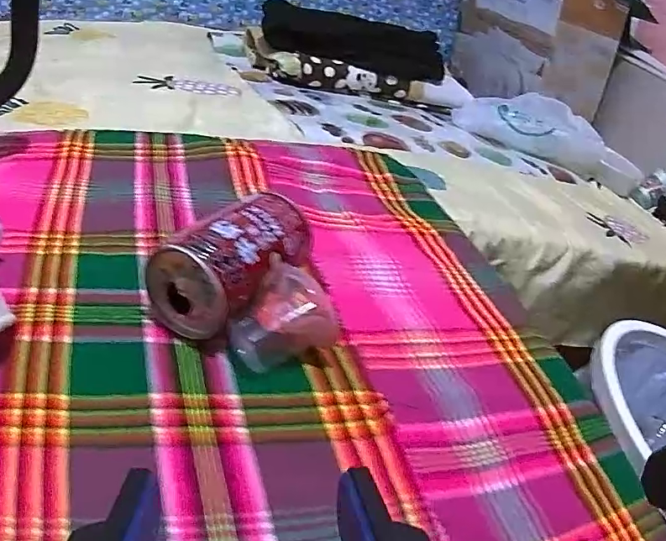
Locate a red metal drink can and estimate the distance from the camera (centimeters).
=> (228, 265), 22.8 cm
How far would I have to move to get from the surface at (481, 107) to the surface at (345, 98) in a straight line? (in centimeters)
=> 33.2 cm
Camera distance of the surface at (248, 15)? (in centimeters)
=> 130.2 cm
